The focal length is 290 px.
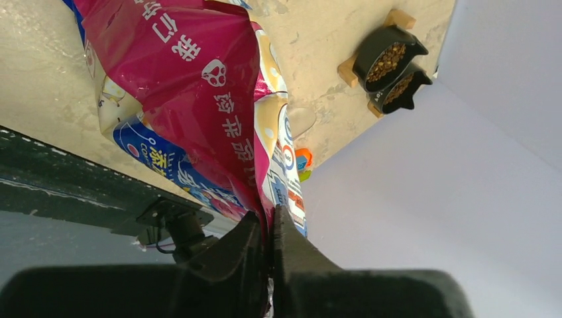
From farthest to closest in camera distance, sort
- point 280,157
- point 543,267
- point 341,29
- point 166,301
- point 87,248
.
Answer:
point 543,267 > point 87,248 > point 341,29 > point 280,157 > point 166,301

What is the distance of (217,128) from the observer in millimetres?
142

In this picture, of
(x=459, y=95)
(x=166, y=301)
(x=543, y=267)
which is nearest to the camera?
(x=166, y=301)

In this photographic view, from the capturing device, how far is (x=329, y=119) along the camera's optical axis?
67.7cm

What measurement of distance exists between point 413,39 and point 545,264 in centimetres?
60.9

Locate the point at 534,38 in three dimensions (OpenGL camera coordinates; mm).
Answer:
(481, 238, -545)

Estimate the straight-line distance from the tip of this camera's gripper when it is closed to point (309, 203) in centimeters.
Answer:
70.9

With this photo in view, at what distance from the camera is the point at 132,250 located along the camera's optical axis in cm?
61.3

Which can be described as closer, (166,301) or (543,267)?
(166,301)

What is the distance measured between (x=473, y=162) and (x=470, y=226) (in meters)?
0.174

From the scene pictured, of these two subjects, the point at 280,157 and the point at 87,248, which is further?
the point at 87,248

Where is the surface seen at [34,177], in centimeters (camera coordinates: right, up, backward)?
(-31.6, -2.0, -35.3)

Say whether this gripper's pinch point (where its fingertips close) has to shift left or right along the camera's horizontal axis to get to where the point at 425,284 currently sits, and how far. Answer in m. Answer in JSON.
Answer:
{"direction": "right", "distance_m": 0.024}

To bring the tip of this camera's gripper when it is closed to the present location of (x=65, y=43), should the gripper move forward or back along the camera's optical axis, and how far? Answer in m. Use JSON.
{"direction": "forward", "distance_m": 0.122}

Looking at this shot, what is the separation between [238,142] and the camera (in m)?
0.136

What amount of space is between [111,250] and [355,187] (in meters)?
0.621

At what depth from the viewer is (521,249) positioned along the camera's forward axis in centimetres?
67.2

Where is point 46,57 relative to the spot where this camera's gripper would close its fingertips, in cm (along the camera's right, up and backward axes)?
(-22.2, 12.4, -12.2)

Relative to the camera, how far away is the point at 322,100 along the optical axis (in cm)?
59.5

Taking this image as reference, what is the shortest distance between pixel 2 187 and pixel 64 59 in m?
0.186

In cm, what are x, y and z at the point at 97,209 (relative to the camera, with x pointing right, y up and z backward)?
(-30.4, -7.8, -45.5)

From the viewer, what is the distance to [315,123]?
2.144 feet

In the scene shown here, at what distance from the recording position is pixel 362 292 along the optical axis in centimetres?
3.2

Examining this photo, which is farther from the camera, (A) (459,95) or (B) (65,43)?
(A) (459,95)

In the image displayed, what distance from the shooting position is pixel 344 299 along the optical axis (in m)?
0.032

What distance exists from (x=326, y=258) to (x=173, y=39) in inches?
5.26

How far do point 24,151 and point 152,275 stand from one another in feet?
1.334
